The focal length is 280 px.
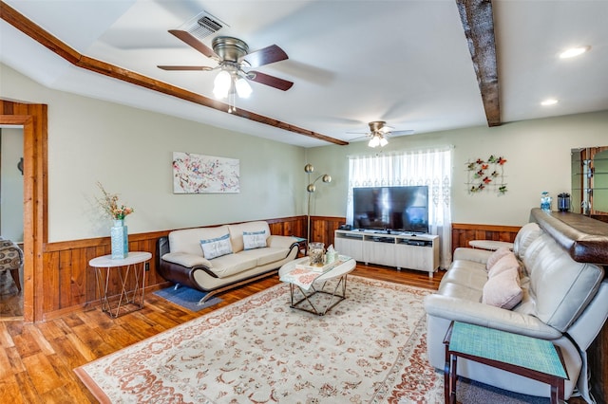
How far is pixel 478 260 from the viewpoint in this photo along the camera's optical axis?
348cm

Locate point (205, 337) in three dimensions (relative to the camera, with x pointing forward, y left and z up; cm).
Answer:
(260, 92, -127)

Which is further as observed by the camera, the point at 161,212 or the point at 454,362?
the point at 161,212

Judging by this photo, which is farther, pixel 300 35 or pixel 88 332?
pixel 88 332

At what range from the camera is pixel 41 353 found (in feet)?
7.75

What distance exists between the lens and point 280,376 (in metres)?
2.06

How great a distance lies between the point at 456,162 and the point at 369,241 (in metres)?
2.08

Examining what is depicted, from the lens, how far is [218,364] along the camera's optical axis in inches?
86.5

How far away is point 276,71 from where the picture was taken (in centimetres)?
259

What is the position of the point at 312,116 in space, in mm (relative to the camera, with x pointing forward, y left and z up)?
(4059, -119, 1262)

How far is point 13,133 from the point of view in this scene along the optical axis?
199 inches

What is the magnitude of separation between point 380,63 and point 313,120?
1.98m

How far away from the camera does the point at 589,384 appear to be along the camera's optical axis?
68.4 inches

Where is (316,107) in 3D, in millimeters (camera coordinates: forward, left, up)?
(3662, -170, 1252)

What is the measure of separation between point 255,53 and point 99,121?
103 inches

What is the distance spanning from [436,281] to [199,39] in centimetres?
441

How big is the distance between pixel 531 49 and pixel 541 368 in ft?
7.47

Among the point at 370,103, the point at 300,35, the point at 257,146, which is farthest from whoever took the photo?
the point at 257,146

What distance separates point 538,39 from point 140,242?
4.60 metres

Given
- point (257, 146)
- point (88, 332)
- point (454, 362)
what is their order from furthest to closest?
1. point (257, 146)
2. point (88, 332)
3. point (454, 362)

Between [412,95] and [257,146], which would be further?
[257,146]

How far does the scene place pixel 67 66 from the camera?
2461mm

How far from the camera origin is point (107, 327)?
2803 millimetres
